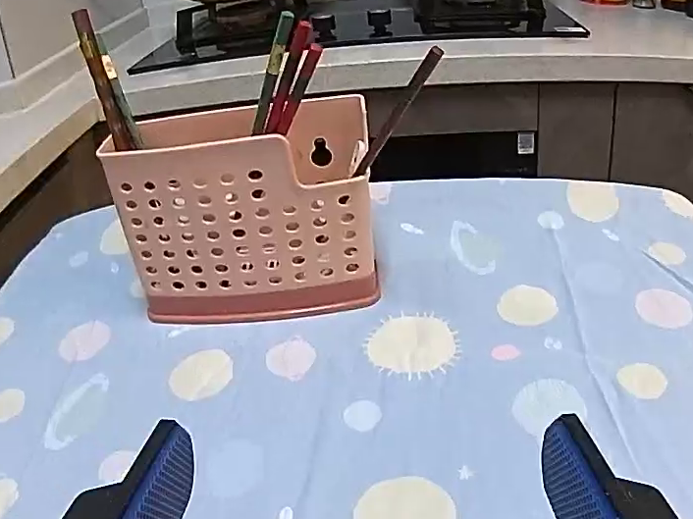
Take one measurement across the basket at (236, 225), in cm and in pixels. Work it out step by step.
Physical size: about 15.9 cm
Edge pixels: (228, 109), (253, 319)
Apparent size = sqrt((253 - 228)^2 + (319 - 109)^2) = 211 px
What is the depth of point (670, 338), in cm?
39.6
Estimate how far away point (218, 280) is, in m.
0.439
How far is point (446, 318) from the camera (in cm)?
43.8
